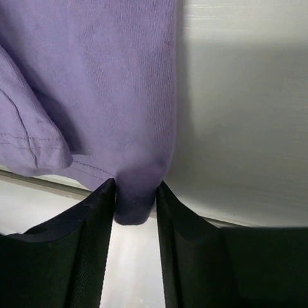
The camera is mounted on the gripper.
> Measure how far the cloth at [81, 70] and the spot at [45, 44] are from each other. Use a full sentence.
Taking depth into account, the cloth at [81, 70] and the spot at [45, 44] are 2.0 cm apart.
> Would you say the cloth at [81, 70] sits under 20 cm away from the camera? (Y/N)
Y.
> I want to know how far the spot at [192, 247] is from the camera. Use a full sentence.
The estimated depth of the spot at [192, 247] from the camera is 4.0 cm.
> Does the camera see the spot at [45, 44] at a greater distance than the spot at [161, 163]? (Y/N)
N.
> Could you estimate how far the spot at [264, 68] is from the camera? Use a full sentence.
The spot at [264, 68] has a depth from the camera of 8.7 cm.
